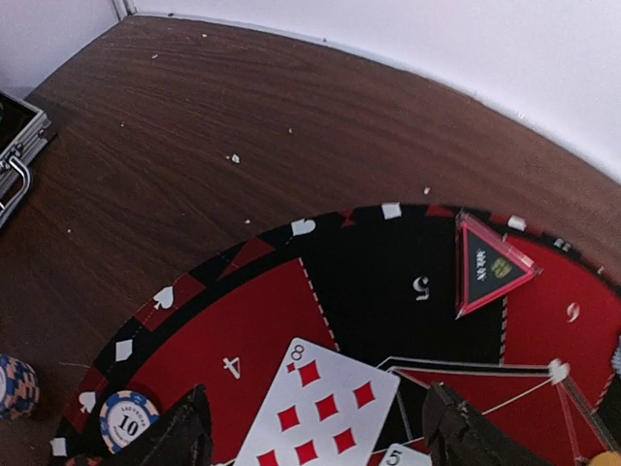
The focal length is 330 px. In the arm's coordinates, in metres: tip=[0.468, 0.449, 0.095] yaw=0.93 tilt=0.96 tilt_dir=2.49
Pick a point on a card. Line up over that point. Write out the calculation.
Card: at (326, 403)
Going straight down, the gripper lands at: (318, 408)
Offset right in the image: about 0.004 m
Offset up in the image: about 0.002 m
Image right, in the arm's axes = (cos(yaw), sin(yaw)) = (cos(0.93), sin(0.93)) = (0.598, 0.802)
Image up, in the arm's axes = (-sin(yaw), cos(yaw)) = (-0.802, 0.598)
Move = offset right * image right + offset up * image up = 0.004 * (0.598, 0.802) + 0.002 * (-0.802, 0.598) = (0.001, 0.004) m
Goal = tip + move = (0.468, 0.449) + (0.001, 0.004) = (0.469, 0.453) m
Length of the move = sqrt(0.001^2 + 0.004^2) = 0.004 m
Lined up before the move (within 0.02 m)? 0.004 < 0.02, so yes
